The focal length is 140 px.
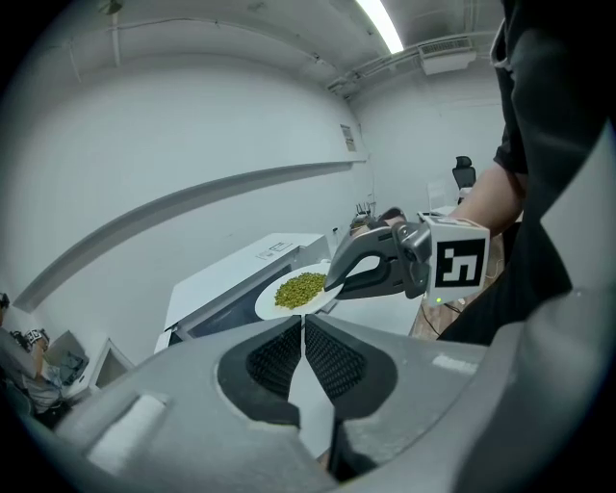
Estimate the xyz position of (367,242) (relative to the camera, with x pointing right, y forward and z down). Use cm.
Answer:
(7.4, 16.3, -0.3)

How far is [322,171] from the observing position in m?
2.155

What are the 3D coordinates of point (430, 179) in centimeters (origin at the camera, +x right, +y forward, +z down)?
(262.0, 231.2, -134.7)

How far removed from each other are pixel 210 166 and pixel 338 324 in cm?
139.6

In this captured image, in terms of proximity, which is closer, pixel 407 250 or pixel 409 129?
pixel 407 250

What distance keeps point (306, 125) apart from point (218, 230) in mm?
1784

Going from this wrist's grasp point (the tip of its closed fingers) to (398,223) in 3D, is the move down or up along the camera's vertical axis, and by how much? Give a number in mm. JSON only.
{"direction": "up", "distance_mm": 76}

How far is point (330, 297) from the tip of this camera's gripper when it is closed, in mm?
74

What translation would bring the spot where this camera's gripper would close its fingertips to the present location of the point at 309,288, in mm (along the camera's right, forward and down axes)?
(0, 105, 13)

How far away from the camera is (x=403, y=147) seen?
237.9cm

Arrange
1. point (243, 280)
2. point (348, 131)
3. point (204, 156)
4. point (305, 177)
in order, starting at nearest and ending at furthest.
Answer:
point (243, 280), point (204, 156), point (305, 177), point (348, 131)

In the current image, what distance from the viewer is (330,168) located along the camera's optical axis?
7.476 ft

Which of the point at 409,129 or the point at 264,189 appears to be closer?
the point at 264,189

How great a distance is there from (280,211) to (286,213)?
0.083m

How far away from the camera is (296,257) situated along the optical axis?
0.380 metres

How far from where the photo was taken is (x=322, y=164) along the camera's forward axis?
82.28 inches

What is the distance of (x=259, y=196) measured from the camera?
148.3 centimetres

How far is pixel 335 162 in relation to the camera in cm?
217.7

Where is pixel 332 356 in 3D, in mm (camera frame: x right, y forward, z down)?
(17, 73, 66)

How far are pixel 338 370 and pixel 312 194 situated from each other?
2.103m

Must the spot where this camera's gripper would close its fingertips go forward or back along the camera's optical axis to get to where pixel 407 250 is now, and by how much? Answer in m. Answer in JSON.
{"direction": "forward", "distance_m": 0.026}

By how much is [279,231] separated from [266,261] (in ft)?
4.476

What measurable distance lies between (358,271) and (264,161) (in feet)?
4.442

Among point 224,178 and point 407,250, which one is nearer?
point 407,250

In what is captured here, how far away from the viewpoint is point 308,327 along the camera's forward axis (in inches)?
3.90

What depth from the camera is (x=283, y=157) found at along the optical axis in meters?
1.481

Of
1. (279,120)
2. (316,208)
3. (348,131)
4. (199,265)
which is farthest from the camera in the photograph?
(348,131)
